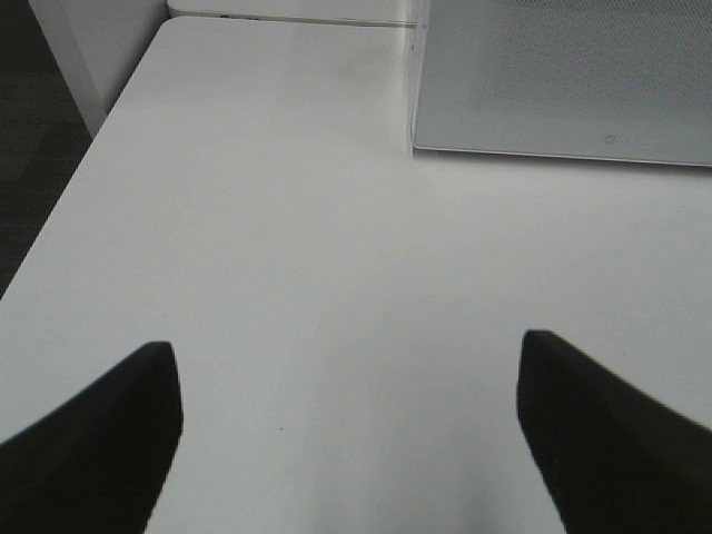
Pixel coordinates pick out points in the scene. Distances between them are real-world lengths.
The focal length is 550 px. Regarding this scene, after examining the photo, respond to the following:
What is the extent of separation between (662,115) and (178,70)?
49.8 centimetres

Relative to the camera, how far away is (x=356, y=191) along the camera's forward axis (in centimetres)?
50.3

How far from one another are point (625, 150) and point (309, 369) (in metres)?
0.348

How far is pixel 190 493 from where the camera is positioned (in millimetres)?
328

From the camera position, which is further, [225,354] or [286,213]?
[286,213]

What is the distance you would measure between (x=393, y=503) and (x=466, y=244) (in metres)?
0.214

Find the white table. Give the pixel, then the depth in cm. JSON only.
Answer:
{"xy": [279, 223], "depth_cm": 47.6}

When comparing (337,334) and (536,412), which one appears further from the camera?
(337,334)

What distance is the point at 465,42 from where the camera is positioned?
427mm

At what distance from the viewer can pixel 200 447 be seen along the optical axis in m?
0.345

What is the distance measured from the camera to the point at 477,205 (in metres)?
0.490

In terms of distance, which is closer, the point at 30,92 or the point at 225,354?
the point at 225,354

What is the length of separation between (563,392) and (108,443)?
0.078 metres

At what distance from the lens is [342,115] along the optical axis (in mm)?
579

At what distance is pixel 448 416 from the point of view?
0.360 meters

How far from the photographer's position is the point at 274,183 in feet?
1.673

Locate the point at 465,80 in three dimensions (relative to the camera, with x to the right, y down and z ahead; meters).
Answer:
(0.092, -0.133, 0.454)

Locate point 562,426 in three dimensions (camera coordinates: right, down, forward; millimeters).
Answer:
(38, 34, 102)
